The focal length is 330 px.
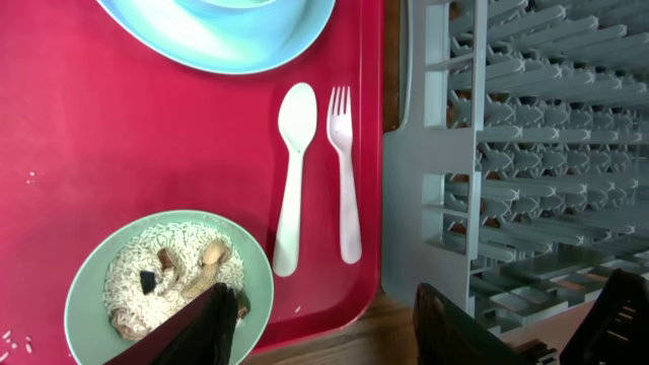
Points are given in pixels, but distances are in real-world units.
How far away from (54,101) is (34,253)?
0.10 m

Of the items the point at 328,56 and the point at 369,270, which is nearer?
the point at 328,56

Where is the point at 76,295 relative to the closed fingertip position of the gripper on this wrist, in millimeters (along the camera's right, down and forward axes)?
(-139, 29, 88)

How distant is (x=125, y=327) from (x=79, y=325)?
0.04 metres

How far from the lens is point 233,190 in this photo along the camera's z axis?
0.26m

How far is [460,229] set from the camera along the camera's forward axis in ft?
0.86

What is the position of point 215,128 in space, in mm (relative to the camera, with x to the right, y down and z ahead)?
(-83, -42, 249)

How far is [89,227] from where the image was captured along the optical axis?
219 mm

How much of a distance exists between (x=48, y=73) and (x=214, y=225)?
141 mm

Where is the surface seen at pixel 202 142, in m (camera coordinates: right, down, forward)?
(-0.092, -0.031, 0.246)

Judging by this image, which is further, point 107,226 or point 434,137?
point 434,137

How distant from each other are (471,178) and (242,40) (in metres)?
0.20

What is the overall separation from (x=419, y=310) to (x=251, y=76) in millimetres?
223

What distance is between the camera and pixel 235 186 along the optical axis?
10.19 inches

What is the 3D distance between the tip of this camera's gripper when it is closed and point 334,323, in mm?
223

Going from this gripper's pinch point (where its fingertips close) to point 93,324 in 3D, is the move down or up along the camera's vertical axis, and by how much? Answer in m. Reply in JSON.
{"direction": "down", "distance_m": 0.054}

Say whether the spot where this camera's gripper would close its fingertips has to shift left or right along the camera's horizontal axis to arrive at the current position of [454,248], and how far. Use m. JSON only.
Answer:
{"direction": "right", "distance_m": 0.103}

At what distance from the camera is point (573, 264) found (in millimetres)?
398

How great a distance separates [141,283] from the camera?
0.22 metres

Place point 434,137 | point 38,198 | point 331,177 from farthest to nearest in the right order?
1. point 331,177
2. point 434,137
3. point 38,198

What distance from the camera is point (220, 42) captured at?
24.3 centimetres

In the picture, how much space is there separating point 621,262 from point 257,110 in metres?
0.48

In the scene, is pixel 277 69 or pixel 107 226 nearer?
pixel 107 226

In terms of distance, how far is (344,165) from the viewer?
0.956 ft

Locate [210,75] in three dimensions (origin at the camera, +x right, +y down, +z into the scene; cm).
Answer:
(-8.6, -8.1, 24.5)

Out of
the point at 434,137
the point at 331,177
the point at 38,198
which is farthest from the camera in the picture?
the point at 331,177

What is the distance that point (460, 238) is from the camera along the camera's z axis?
0.26 metres
